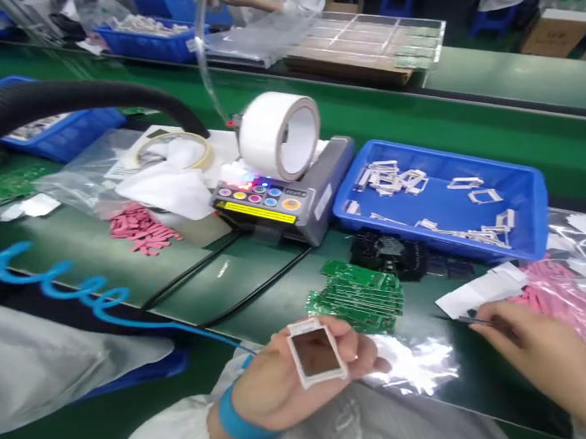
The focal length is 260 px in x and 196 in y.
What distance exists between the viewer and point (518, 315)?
21.8 centimetres

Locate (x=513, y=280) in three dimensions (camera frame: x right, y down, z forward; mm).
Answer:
(274, 101, 296)

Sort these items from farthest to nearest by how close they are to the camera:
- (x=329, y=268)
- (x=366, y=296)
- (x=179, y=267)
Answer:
(x=179, y=267) > (x=329, y=268) > (x=366, y=296)

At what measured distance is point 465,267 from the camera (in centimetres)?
32.4

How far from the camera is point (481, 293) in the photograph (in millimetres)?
298

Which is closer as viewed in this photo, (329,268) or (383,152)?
(329,268)

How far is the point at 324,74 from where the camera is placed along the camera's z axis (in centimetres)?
62.7

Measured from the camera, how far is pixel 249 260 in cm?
38.1

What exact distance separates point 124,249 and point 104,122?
34.0 cm

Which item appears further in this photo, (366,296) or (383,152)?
(383,152)

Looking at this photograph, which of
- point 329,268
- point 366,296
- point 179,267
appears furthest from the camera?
point 179,267

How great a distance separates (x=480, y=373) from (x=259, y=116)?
0.429m

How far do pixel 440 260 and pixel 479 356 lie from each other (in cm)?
14.9

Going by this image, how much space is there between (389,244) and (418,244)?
38mm

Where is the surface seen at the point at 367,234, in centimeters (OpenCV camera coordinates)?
(10.0, 2.7, 34.0)

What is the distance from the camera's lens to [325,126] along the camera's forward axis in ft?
2.215

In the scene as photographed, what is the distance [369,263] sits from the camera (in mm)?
342

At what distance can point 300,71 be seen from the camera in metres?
0.639

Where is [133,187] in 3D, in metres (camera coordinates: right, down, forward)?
(-0.157, -0.044, 0.283)

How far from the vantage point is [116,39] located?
70.5cm

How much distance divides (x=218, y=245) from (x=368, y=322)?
0.242 metres

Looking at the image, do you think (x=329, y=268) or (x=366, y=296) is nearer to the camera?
(x=366, y=296)

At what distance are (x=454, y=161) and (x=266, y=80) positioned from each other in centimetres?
61.2
